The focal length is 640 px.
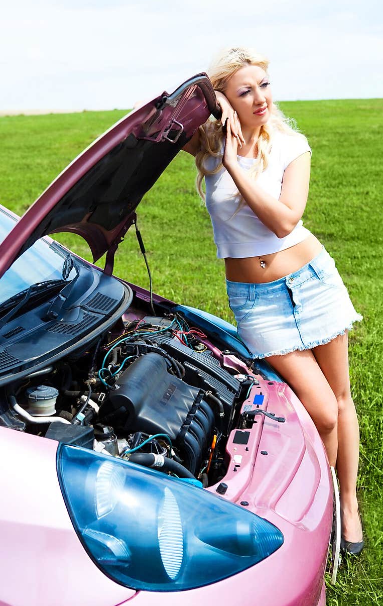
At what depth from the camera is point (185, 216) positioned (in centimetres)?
1005

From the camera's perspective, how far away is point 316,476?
232 centimetres

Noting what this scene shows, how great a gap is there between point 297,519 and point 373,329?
11.3 ft

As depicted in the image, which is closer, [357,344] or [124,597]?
[124,597]

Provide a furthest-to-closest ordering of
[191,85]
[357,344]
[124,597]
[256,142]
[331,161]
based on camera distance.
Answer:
1. [331,161]
2. [357,344]
3. [256,142]
4. [191,85]
5. [124,597]

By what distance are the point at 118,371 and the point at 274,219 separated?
90 centimetres

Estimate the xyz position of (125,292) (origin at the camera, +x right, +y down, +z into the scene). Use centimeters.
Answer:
(-30, -5, 290)

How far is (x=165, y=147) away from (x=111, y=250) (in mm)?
649

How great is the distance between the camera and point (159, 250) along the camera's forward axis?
320 inches

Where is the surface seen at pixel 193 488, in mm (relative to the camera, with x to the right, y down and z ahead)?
(6, 521, 1805)

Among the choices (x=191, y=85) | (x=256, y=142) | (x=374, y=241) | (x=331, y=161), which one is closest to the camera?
(x=191, y=85)

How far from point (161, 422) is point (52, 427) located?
16.7 inches

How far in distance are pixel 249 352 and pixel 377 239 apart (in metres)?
5.86

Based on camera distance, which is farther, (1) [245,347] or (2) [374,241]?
(2) [374,241]

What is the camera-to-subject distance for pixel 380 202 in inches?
416

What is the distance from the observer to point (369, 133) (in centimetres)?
1761

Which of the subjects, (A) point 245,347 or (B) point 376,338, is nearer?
(A) point 245,347

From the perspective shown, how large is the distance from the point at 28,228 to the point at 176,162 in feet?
44.3

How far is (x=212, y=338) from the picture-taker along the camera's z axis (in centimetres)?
320

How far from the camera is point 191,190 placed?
1189 centimetres

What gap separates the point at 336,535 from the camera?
9.16 ft

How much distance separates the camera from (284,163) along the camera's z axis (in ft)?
9.35

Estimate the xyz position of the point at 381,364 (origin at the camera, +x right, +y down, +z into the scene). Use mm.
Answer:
(1356, 439, 4591)
